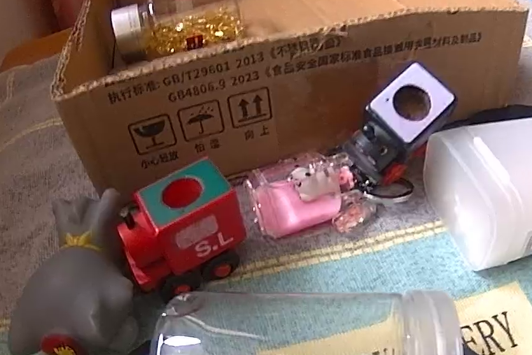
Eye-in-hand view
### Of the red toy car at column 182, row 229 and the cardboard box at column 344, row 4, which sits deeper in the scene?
The cardboard box, it's more distant.

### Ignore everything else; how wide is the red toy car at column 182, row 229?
roughly 4.9 cm

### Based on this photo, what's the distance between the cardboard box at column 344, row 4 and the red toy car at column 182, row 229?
Looks like 28.1 cm.

